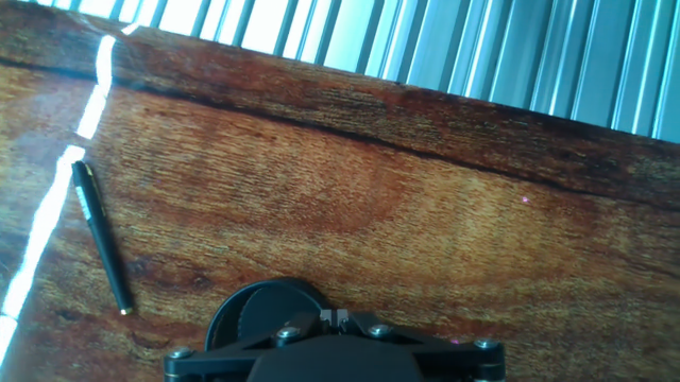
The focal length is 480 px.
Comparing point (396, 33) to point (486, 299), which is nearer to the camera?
point (486, 299)

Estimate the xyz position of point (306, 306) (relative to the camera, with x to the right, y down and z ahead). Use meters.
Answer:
(-0.029, 0.094, 0.375)

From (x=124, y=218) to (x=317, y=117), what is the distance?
193 millimetres

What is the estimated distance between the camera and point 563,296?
425 mm

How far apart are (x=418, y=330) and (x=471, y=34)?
0.279 meters

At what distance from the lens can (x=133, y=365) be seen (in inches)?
16.11

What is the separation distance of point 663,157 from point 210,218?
417 mm

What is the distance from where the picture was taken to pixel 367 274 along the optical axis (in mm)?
424

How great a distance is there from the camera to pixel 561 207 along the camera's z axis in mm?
436

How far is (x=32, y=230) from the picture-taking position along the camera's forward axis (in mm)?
423

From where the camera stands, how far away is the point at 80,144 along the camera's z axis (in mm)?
434

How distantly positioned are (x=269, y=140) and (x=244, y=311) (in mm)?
153

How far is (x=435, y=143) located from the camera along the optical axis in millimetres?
442

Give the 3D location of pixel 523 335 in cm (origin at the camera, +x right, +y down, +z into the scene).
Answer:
(15.7, 13.0, 42.0)

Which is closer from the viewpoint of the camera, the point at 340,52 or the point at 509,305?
the point at 509,305

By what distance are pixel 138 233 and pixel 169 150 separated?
79 millimetres

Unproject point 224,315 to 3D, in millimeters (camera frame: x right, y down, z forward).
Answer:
(-91, 99, 368)

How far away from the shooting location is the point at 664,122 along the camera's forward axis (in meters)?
0.448

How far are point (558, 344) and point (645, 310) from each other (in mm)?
84

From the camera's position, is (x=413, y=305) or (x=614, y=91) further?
(x=614, y=91)

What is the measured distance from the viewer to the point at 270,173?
0.435 metres
